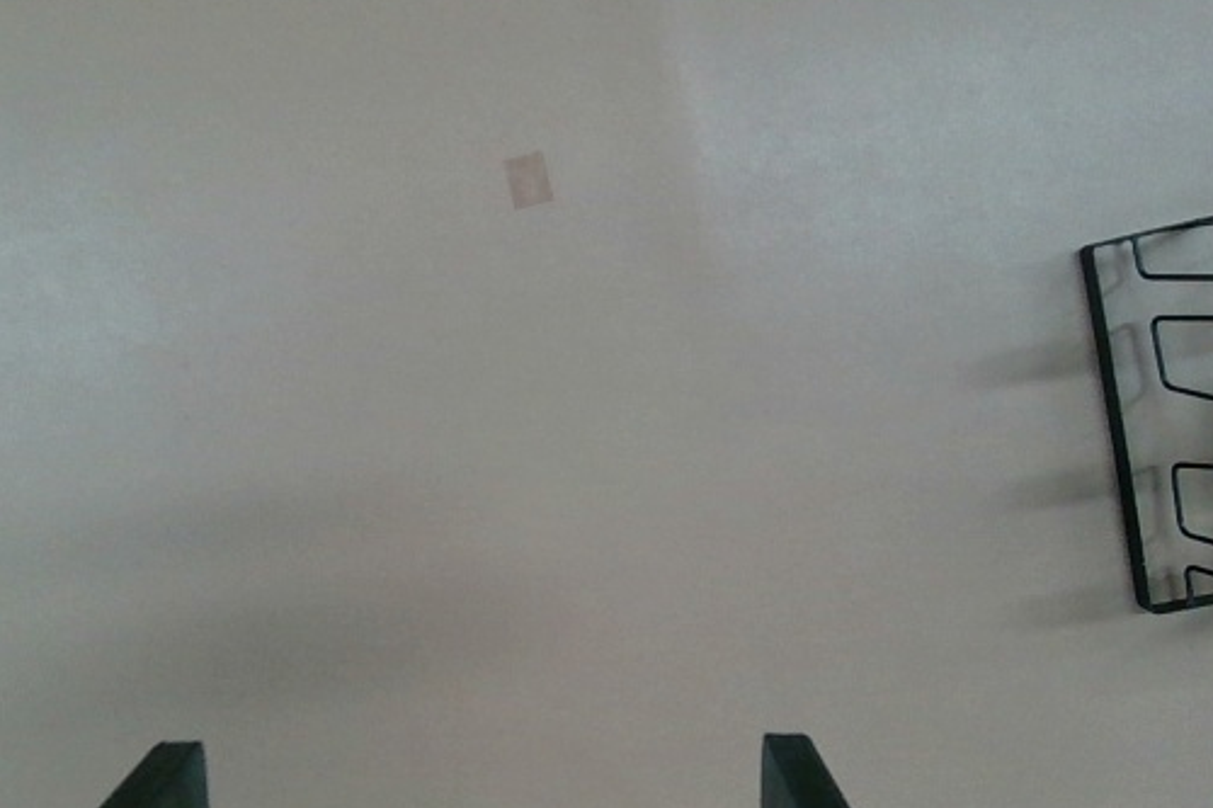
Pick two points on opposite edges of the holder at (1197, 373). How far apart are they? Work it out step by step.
Real size: about 23.2 cm
Endpoints: (1197, 219), (1197, 607)
Size in pixels = 607 - 219 = 388 px
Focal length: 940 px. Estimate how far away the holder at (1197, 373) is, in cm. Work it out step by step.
Depth = focal length * real size / size in pixels = 940 * 23.2 / 388 = 56.2 cm
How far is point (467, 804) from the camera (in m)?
0.591
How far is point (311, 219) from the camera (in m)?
0.559
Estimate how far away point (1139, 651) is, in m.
0.570
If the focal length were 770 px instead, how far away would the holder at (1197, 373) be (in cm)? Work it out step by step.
Depth = focal length * real size / size in pixels = 770 * 23.2 / 388 = 46.0 cm
